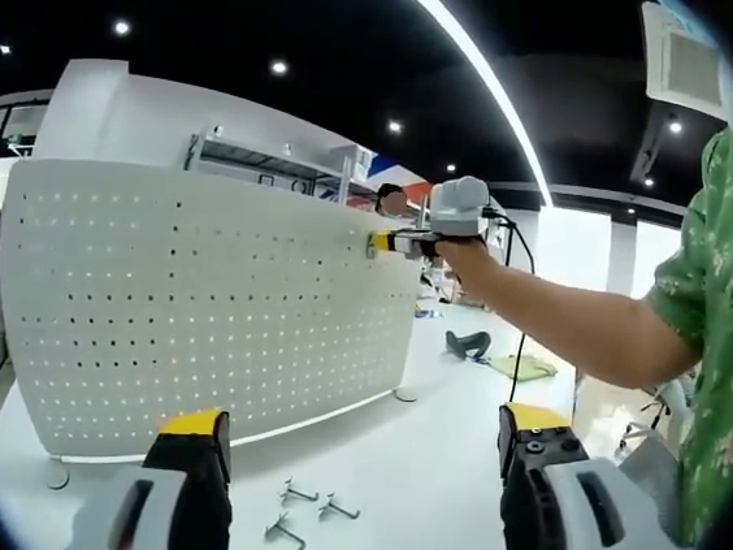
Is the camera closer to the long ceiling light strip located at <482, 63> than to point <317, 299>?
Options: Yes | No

No

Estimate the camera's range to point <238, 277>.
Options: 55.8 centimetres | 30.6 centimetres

30.6 centimetres

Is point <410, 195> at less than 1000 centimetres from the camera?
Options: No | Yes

Yes

